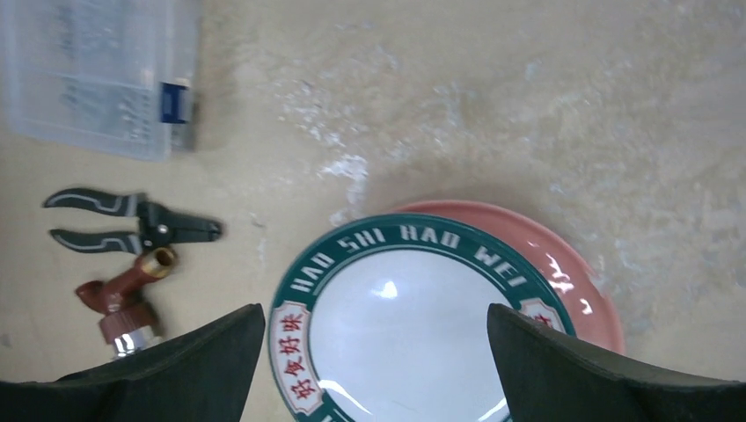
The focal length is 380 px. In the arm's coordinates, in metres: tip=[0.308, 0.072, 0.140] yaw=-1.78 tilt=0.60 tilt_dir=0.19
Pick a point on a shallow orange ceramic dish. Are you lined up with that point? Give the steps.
Shallow orange ceramic dish: at (527, 236)
Going straight down, the gripper lands at: (413, 246)
Gap right in the picture: about 0.068 m
Gap up in the picture: about 0.007 m
Picture right, in the arm's axes = (cos(yaw), sin(yaw)) = (cos(-1.78), sin(-1.78)) = (-0.208, -0.978)
Picture up, in the arm's axes = (-sin(yaw), cos(yaw)) = (0.978, -0.208)
Move = gap right * picture right + gap up * picture up = 0.068 * (-0.208, -0.978) + 0.007 * (0.978, -0.208) = (-0.007, -0.068) m
Target = tip + move = (0.308, 0.072) + (-0.007, -0.068) = (0.301, 0.004) m
Length of the move = sqrt((-0.007)^2 + (-0.068)^2) = 0.068 m
Lined up (within 0.02 m)? 0.068 >= 0.02, so no
